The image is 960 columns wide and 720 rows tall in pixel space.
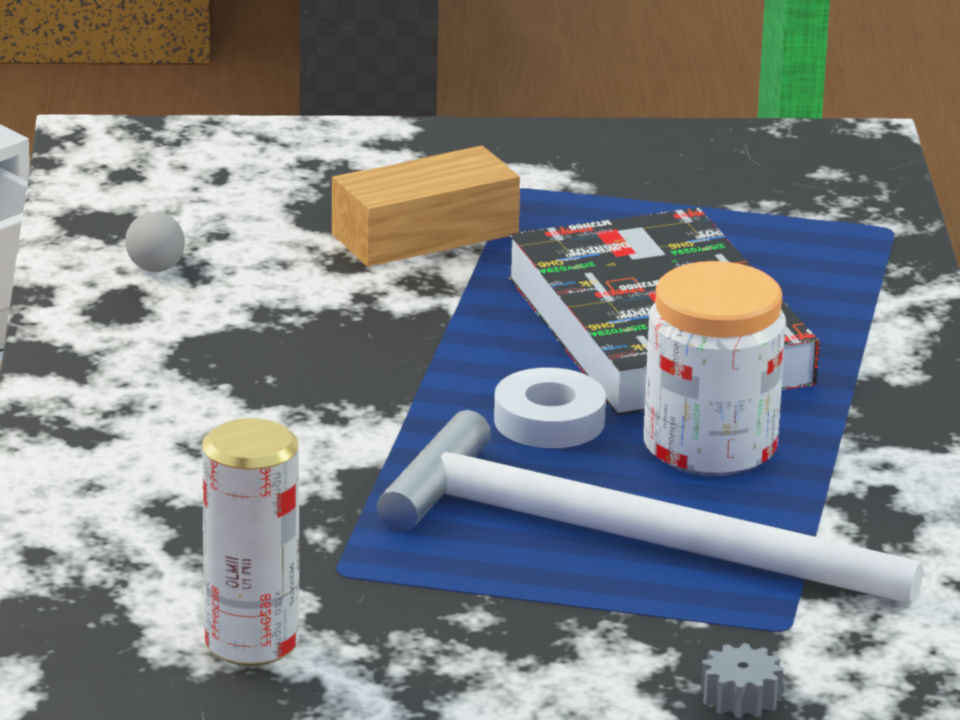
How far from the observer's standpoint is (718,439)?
2.431 m

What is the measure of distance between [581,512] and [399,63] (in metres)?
2.209

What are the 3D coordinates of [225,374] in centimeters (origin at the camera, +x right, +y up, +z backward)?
(-16.2, -0.9, -255.3)

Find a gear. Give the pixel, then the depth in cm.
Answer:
[742,680], 221.2 cm

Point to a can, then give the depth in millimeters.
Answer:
(251, 541), 2208 millimeters

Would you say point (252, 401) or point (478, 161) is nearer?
point (252, 401)

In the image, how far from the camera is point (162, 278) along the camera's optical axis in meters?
2.669

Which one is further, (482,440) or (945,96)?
(945,96)

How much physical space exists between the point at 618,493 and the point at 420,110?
222.6 centimetres

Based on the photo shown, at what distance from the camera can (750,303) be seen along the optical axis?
241.2 cm

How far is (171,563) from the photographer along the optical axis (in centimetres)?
234.7

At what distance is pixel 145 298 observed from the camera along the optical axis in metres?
2.643

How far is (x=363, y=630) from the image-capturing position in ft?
7.504

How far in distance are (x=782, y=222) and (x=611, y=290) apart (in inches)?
8.39

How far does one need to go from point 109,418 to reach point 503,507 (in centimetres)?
26.7

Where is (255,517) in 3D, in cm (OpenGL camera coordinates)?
(-12.3, -8.6, -220.2)

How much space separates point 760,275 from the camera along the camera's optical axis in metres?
2.445

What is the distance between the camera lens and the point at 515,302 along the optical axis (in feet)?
8.685

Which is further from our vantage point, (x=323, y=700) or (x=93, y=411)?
(x=93, y=411)
